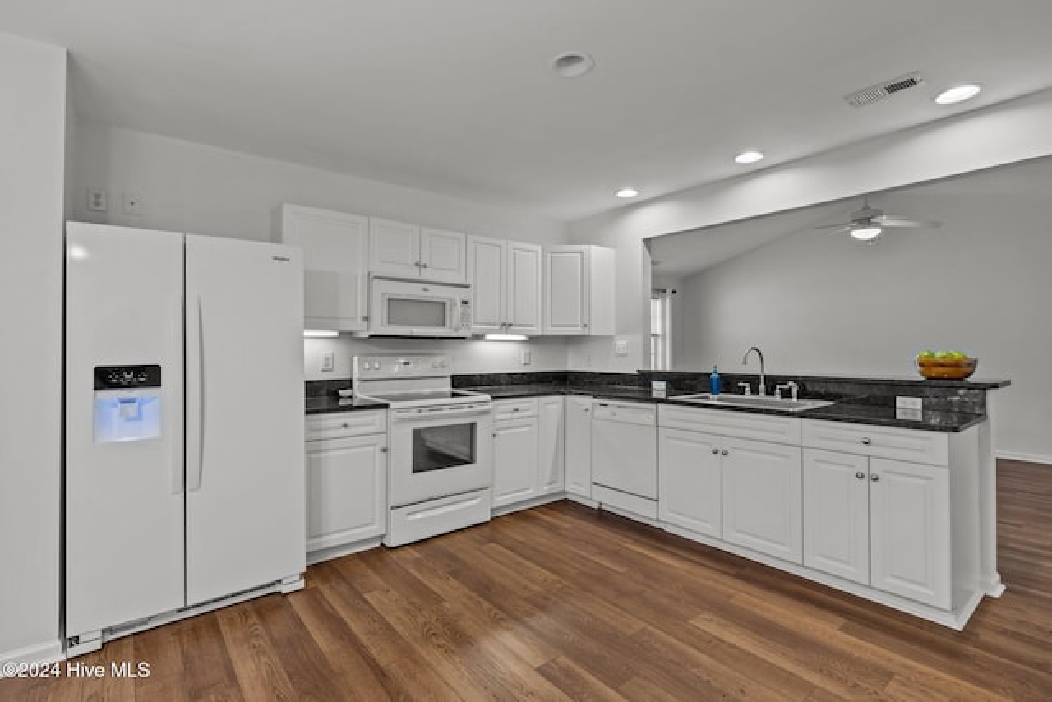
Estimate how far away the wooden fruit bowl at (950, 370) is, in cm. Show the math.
Edge pixels: (918, 370), (976, 368)
True size ≈ 30.2 cm
Size in pixels = √((976 − 918)² + (370 − 368)²) = 58 px
Focal length ≈ 510 px
Depth = focal length × true size / size in pixels = 510 × 30.2 / 58 = 265.6 cm
